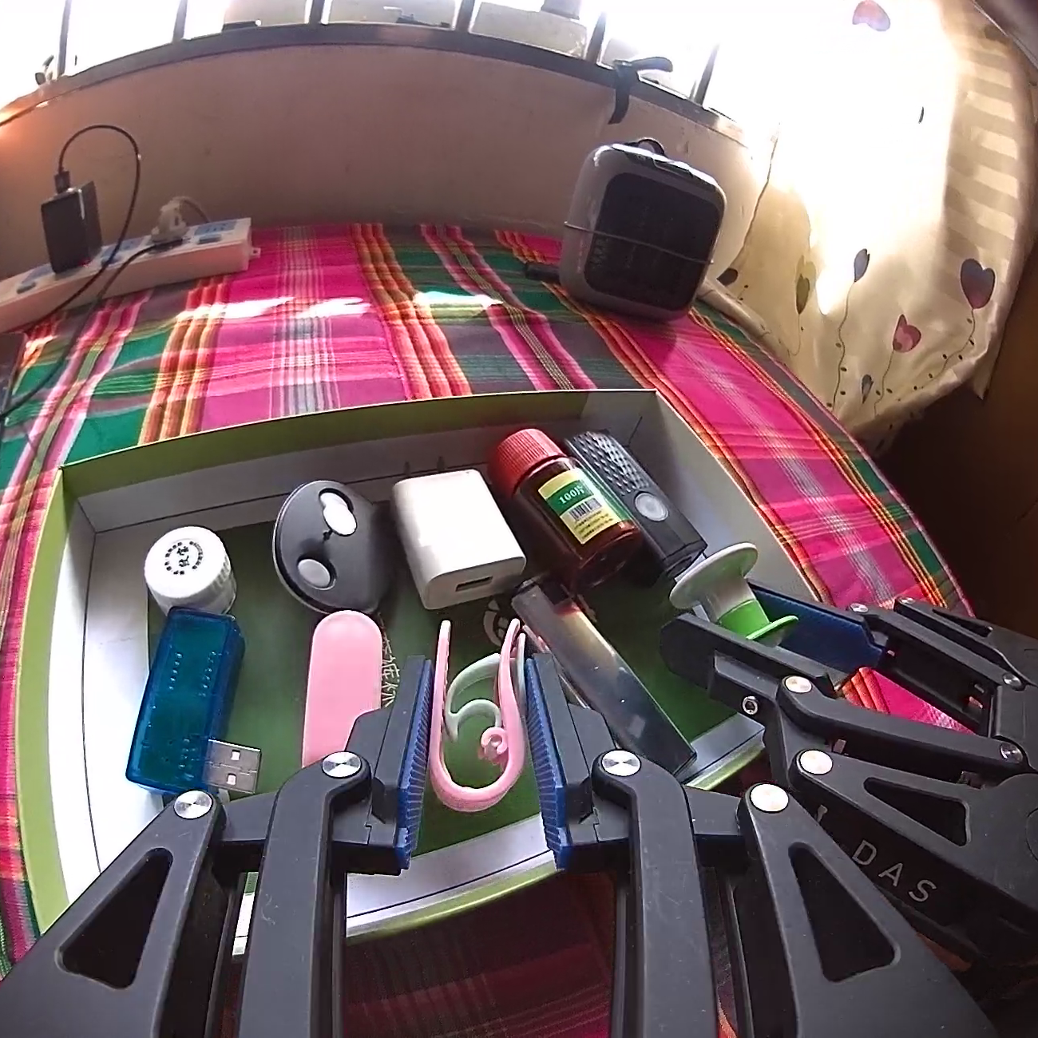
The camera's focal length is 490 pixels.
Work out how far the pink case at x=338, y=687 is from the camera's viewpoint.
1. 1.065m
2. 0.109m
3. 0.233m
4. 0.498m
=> 2
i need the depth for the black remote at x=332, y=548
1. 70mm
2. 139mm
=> 2
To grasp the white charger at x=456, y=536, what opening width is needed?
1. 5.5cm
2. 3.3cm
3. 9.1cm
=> 2
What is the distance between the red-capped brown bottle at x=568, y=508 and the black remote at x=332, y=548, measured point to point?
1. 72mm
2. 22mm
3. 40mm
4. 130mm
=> 1
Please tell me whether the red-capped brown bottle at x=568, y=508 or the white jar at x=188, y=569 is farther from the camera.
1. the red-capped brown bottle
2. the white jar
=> 1
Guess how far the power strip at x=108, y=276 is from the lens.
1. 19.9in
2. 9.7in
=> 2
